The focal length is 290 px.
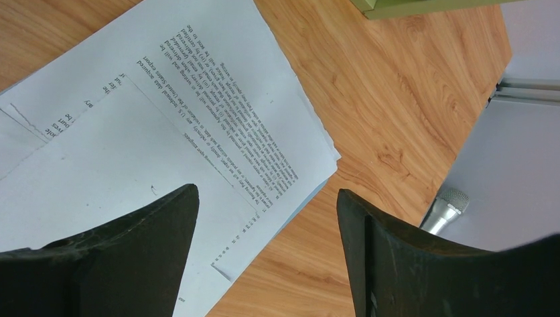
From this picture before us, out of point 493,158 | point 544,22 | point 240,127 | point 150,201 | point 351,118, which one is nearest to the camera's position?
point 150,201

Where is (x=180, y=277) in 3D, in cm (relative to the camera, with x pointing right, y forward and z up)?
(-4.4, 12.5, -5.2)

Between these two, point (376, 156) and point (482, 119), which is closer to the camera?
point (376, 156)

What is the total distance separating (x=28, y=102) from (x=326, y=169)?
23.5cm

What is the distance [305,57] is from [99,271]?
0.732 ft

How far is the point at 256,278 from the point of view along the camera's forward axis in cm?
28.7

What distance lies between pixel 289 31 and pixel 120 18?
123 mm

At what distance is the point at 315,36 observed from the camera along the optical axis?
0.812 feet

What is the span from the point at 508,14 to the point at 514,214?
0.985 ft

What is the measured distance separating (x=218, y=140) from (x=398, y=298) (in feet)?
0.573

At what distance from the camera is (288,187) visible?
0.274 meters

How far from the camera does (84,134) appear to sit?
17.1cm

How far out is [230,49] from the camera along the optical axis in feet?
0.671

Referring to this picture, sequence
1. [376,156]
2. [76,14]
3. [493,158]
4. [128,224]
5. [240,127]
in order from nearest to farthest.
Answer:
[128,224] < [76,14] < [240,127] < [376,156] < [493,158]

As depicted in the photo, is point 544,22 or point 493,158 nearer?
point 544,22

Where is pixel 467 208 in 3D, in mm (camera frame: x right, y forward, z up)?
(325, 496, -87)

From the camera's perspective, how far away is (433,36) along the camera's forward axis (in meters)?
0.339

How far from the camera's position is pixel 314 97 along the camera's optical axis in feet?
0.873

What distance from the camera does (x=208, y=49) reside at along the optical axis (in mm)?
197

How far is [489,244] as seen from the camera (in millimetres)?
455

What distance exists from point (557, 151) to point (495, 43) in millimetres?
196

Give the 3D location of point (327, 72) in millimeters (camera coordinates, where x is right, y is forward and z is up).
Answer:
(44, 266, 80)

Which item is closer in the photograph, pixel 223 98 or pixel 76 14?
pixel 76 14
